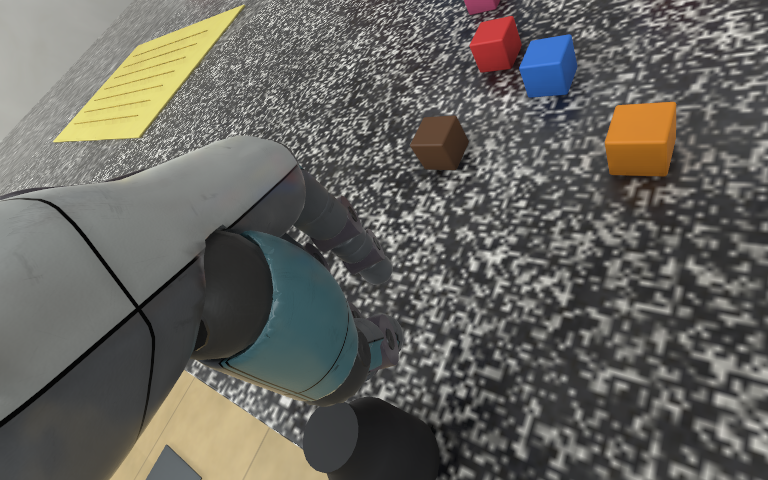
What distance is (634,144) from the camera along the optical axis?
0.828ft

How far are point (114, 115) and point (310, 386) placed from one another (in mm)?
1144

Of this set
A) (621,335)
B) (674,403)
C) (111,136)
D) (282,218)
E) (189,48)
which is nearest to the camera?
(282,218)

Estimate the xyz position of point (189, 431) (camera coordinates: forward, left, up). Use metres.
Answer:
(1.548, 0.715, -0.704)

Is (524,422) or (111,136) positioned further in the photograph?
(111,136)

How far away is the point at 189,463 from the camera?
146.7cm

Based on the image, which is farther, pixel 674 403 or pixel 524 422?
pixel 524 422

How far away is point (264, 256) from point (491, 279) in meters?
0.212

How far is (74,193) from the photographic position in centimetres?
7.5

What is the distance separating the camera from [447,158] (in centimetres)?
34.7

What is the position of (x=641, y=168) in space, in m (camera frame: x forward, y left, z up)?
(0.266, -0.163, 0.045)

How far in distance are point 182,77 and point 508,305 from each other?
89.7 cm

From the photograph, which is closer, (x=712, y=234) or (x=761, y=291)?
(x=761, y=291)

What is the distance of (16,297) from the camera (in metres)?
0.060

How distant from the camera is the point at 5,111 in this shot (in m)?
2.079

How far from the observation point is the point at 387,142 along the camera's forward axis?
1.402 feet

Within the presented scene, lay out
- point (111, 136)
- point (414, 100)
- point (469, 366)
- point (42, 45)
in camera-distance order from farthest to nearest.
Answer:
point (42, 45) > point (111, 136) > point (414, 100) > point (469, 366)

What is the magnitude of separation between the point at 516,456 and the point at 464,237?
0.150 m

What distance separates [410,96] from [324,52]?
9.39 inches

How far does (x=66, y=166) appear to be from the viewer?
100.3cm

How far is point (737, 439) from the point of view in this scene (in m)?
0.186

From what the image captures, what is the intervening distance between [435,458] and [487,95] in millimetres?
306

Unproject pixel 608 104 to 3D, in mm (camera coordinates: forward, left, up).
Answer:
(317, -169, 102)
